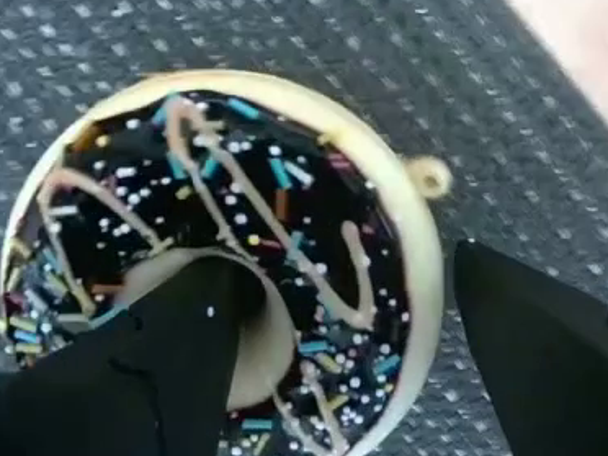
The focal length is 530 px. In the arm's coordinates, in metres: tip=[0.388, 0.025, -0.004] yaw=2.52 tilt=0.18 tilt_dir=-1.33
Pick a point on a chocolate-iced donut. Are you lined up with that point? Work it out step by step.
Chocolate-iced donut: pixel (252, 205)
Where the gripper would land: (351, 260)
Offset right in the picture ≈ -0.014 m
Offset up in the picture ≈ 0.020 m
Picture right, in the arm's axes = (cos(yaw), sin(yaw)) = (cos(2.52), sin(2.52)) = (-0.813, 0.582)
Picture up, in the arm's axes = (-sin(yaw), cos(yaw)) = (-0.582, -0.813)
Move = offset right × picture right + offset up × picture up = -0.014 × (-0.813, 0.582) + 0.020 × (-0.582, -0.813) = (0.000, -0.024) m
Goal = tip + move = (0.388, 0.025) + (0.000, -0.024) = (0.388, 0.001) m
Length of the move = √(0.000² + (-0.024)²) = 0.024 m
Lined up (within 0.02 m)? 0.024 ≥ 0.02, so no
